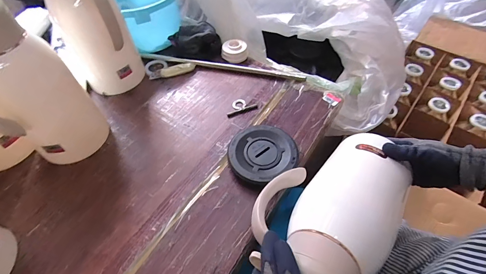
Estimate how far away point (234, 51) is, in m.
0.682
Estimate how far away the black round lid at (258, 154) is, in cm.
51.0
